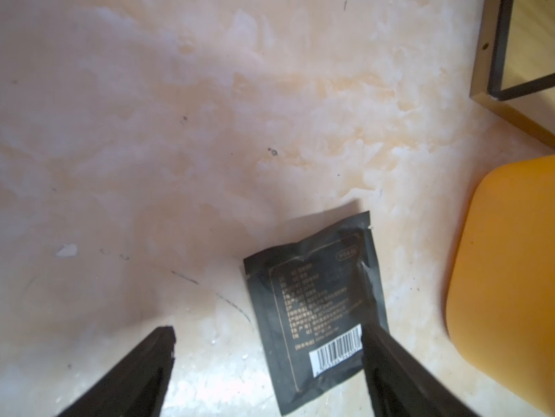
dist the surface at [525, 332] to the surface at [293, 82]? Around 173 mm, point to point.
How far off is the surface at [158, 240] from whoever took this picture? 103 mm, roughly.
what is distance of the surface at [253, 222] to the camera Roughly 121 mm from the viewpoint.
